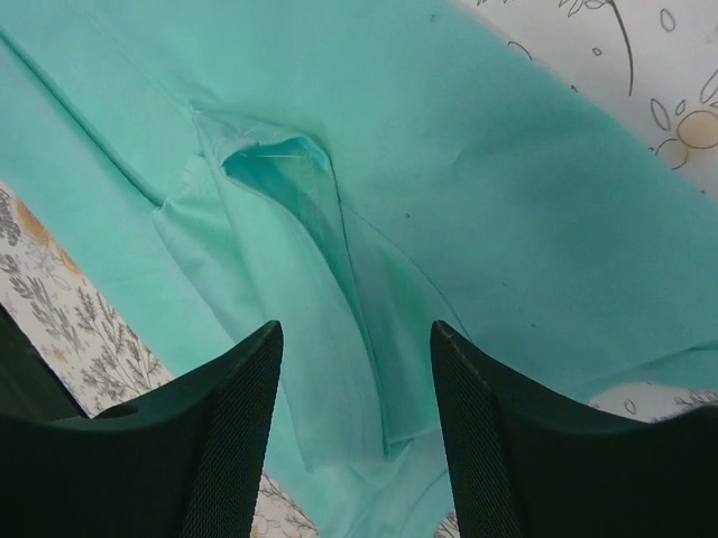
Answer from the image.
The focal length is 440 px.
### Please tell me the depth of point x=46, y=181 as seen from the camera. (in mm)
286 mm.

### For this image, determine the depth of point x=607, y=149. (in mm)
150 mm.

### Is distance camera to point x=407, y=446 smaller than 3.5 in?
No.

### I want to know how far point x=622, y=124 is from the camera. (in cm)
14.6 cm.

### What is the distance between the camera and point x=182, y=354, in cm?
27.7 cm.

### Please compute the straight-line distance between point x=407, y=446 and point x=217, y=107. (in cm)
18.8 cm.

